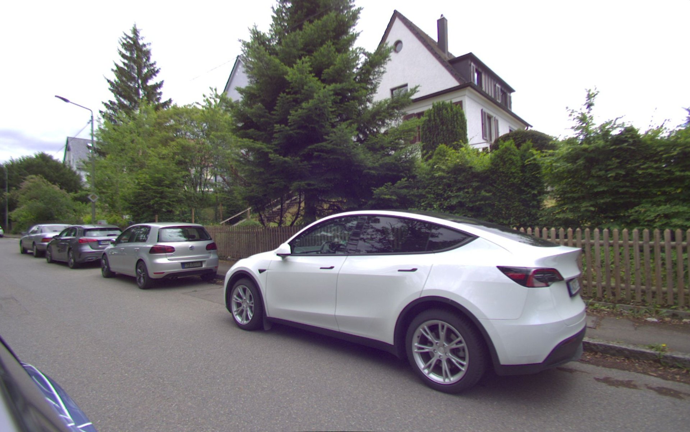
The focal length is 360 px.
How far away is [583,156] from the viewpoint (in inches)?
265

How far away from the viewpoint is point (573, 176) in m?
7.12

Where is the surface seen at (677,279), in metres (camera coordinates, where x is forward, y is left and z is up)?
(4.66, -4.39, -0.81)

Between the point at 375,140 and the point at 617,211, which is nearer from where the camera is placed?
the point at 617,211

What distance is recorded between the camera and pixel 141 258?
7.92 meters

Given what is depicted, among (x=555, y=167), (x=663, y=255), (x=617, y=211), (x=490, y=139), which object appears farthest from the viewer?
(x=490, y=139)

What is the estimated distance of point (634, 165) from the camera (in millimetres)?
6097

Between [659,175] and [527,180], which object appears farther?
[527,180]

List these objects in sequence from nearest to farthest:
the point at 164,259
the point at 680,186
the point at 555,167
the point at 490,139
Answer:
the point at 680,186 → the point at 555,167 → the point at 164,259 → the point at 490,139

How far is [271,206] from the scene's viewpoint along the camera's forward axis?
11.1m

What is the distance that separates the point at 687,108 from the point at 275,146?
30.0 ft

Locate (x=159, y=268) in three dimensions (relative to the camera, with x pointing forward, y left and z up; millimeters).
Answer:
(7794, 3927, -1131)

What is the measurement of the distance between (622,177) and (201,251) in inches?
341

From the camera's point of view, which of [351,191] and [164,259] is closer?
[164,259]

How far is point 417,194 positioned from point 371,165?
1395 mm

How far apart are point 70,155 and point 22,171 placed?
1728 centimetres

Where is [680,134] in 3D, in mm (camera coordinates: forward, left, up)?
(5858, -5570, 1269)

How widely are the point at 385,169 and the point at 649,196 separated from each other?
17.2 ft

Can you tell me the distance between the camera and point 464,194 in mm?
8124

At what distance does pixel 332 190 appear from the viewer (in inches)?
355

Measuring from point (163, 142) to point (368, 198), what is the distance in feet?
47.6

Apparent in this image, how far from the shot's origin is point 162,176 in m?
16.8

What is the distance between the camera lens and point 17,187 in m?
42.9
